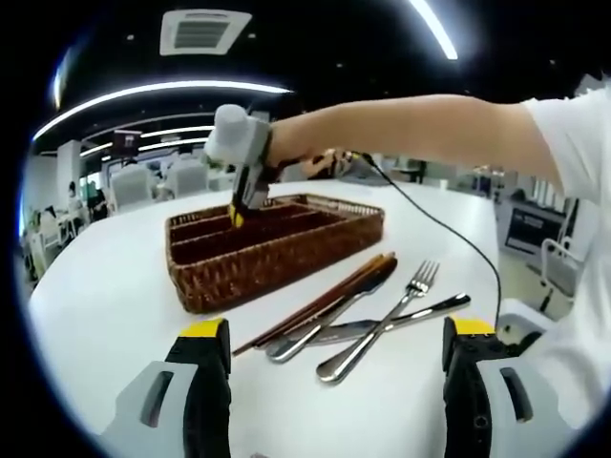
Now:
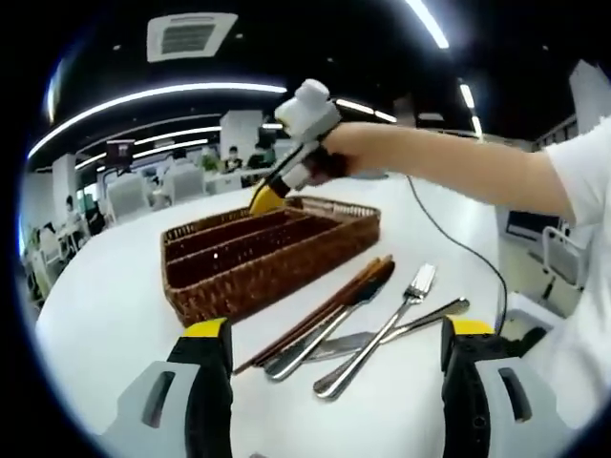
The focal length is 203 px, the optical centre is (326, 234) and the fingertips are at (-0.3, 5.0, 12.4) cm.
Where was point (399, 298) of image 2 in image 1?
[402, 291]
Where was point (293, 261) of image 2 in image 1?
[299, 250]
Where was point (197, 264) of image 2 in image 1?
[202, 247]
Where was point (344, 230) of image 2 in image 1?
[349, 225]
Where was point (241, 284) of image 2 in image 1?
[246, 267]
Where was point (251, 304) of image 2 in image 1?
[255, 289]
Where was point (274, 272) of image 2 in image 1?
[280, 258]
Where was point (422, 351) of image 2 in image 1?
[425, 340]
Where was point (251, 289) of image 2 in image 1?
[256, 273]
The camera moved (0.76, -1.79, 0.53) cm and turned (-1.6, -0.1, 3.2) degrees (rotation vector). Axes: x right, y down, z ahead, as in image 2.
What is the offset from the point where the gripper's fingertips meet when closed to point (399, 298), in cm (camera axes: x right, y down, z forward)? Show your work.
In image 1: (402, 291)
Lens distortion: too large to triangulate
Estimated depth ~ 20.3 cm
Right of the camera ~ 7.9 cm
Down from the camera ~ 7.0 cm
From the fingertips = (right, down, depth) - fingertips = (7.9, 7.0, 20.3) - (-0.3, 5.0, 12.4) = (8.2, 2.0, 7.9) cm
Between the fingers? no
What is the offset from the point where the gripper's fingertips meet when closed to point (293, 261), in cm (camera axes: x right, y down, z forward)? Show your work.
In image 1: (299, 250)
Lens distortion: too large to triangulate
Estimated depth ~ 22.6 cm
Right of the camera ~ -3.8 cm
Down from the camera ~ 3.1 cm
From the fingertips = (right, down, depth) - fingertips = (-3.8, 3.1, 22.6) - (-0.3, 5.0, 12.4) = (-3.5, -1.9, 10.2) cm
Between the fingers? no
